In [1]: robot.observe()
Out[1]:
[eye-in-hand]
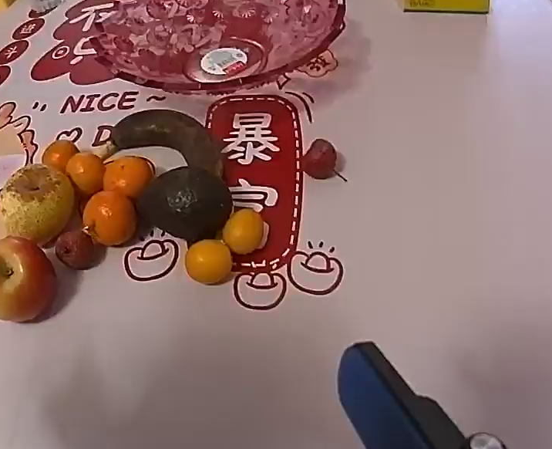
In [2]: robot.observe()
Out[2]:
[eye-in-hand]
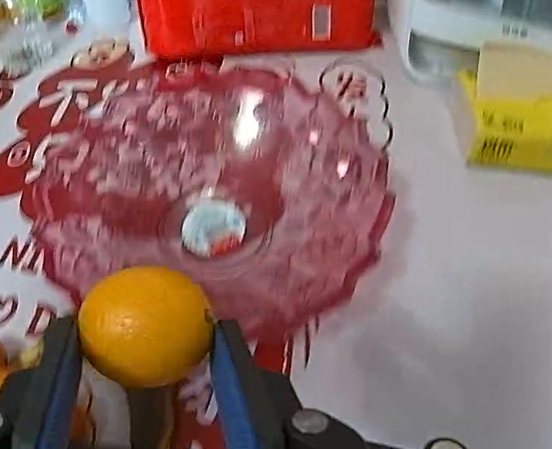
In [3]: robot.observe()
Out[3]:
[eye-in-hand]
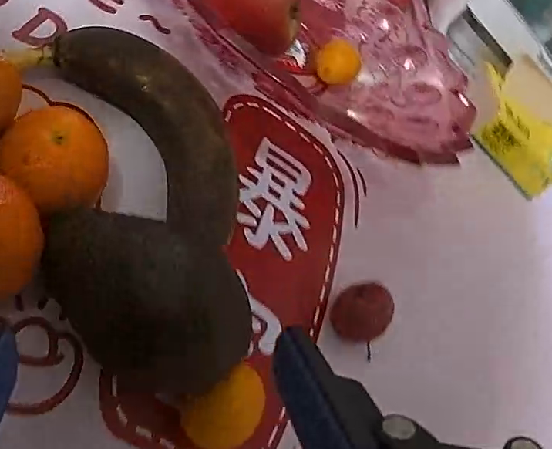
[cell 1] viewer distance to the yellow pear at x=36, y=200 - 34.2cm
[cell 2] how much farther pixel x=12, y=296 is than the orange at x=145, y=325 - 24.7cm
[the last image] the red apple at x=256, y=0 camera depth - 24.2cm
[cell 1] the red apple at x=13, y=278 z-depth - 30.5cm
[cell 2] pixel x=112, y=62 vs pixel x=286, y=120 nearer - pixel x=286, y=120
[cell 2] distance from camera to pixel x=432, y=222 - 41.3cm
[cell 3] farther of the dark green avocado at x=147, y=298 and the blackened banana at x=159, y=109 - the blackened banana
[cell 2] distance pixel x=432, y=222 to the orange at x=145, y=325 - 35.4cm
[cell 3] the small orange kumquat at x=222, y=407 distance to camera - 16.1cm
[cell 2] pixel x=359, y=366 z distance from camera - 33.5cm
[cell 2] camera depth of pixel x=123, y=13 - 59.1cm
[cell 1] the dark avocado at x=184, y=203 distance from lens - 34.7cm
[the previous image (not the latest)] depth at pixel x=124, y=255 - 36.2cm
